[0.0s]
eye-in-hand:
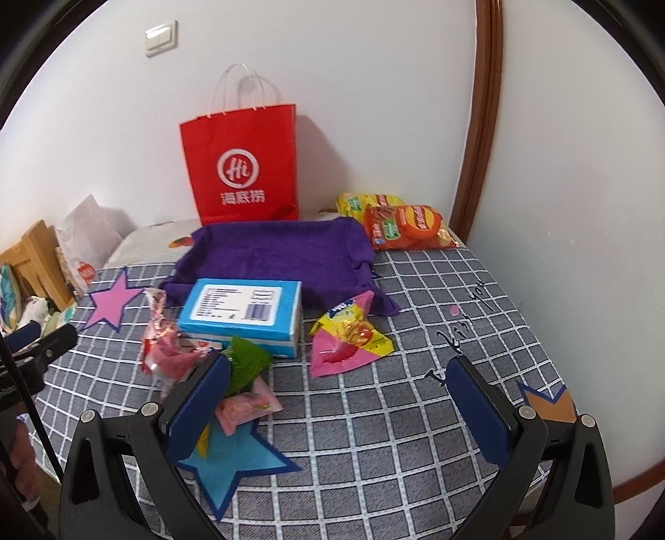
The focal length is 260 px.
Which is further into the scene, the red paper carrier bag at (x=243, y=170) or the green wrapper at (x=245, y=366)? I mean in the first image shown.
Seen from the camera, of the red paper carrier bag at (x=243, y=170) and the green wrapper at (x=245, y=366) the further one is the red paper carrier bag.
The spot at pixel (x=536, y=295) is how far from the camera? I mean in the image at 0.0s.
The spot at pixel (x=536, y=295) has a depth from the camera of 18.0in.
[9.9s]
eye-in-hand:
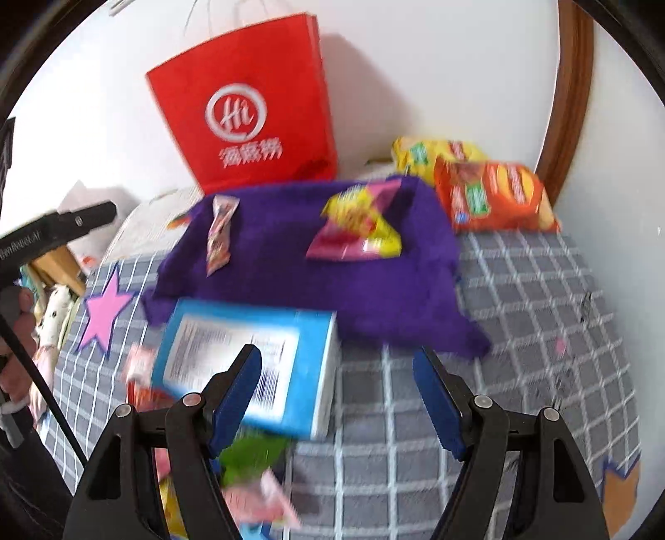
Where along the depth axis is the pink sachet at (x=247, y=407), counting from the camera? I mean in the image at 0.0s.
The scene depth at the pink sachet at (x=247, y=407) is 9.3in.
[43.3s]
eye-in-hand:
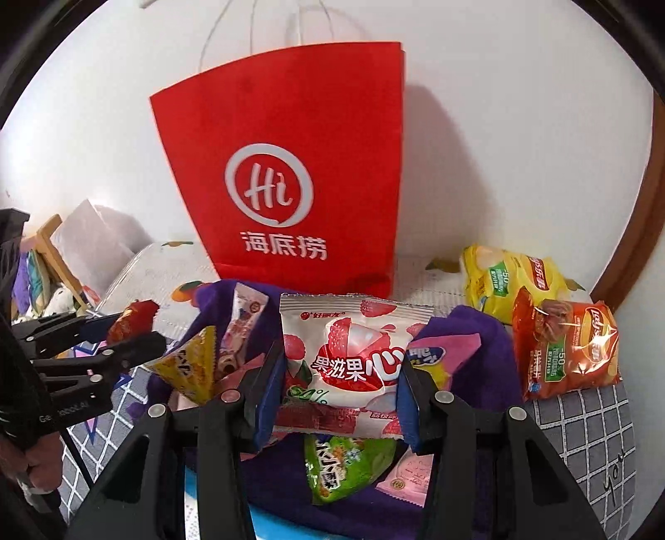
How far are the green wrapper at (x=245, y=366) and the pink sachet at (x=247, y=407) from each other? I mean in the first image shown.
In the real scene, the green wrapper at (x=245, y=366) and the pink sachet at (x=247, y=407) are separated by 1.9in, point to point.
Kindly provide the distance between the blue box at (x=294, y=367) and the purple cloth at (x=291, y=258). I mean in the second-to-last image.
The distance from the blue box at (x=294, y=367) to the purple cloth at (x=291, y=258) is 6.3in.
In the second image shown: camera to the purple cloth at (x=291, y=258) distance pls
The distance from the camera to the purple cloth at (x=291, y=258) comes out to 11.8in.
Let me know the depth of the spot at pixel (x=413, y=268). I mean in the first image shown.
Looking through the camera, the spot at pixel (x=413, y=268) is about 18.3in away.
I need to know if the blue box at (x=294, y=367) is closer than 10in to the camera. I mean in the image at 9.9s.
yes
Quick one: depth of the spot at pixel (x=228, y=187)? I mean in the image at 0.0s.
The estimated depth of the spot at pixel (x=228, y=187) from the camera is 18.4in.
